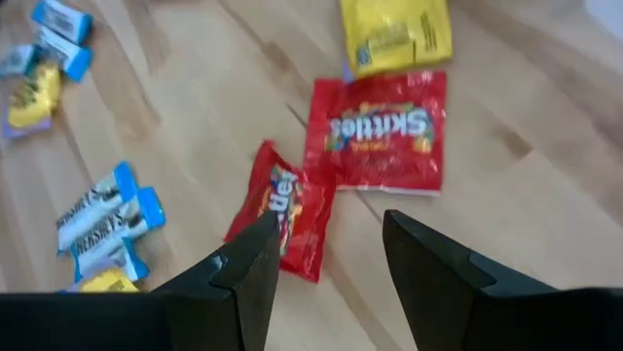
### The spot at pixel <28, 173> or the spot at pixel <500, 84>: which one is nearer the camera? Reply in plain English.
The nearer one is the spot at pixel <500, 84>.

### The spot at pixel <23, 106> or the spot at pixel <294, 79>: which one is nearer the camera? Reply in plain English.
The nearer one is the spot at pixel <294, 79>.

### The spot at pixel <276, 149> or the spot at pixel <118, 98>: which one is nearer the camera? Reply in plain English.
The nearer one is the spot at pixel <276, 149>.

